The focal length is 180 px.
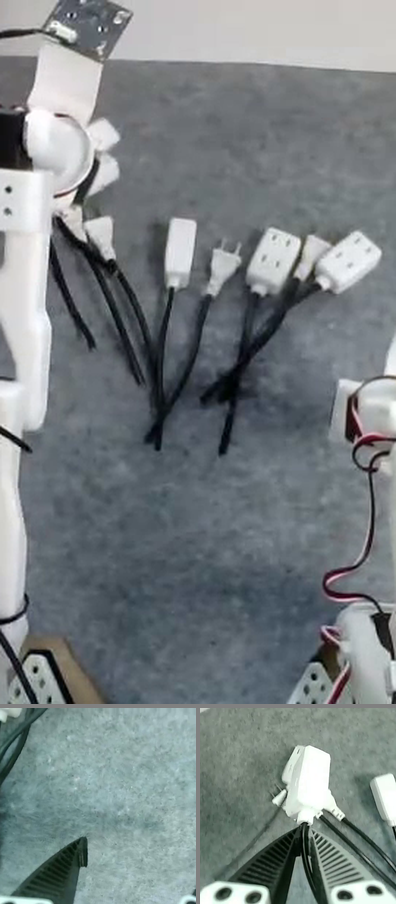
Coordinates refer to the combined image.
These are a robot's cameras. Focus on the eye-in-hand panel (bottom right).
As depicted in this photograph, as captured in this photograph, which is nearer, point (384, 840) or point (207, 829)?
point (384, 840)

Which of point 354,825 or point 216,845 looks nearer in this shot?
point 354,825

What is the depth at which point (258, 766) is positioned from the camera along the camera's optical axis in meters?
0.255

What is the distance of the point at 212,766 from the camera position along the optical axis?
10.65 inches

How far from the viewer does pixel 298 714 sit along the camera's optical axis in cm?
24.6

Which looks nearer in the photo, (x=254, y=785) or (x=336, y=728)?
(x=336, y=728)

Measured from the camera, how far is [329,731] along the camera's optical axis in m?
0.235

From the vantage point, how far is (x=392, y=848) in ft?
0.689

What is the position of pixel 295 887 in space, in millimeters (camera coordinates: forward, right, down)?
(235, -3, 103)

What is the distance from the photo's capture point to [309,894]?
0.230 metres

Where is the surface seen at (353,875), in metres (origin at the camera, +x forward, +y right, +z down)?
(0.084, 0.025, 0.032)

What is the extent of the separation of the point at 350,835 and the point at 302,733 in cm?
14.6

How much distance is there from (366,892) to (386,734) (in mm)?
206

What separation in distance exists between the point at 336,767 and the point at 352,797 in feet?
0.140

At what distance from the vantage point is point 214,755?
27.1 cm

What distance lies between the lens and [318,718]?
0.786ft

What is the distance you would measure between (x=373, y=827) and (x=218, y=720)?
258 mm
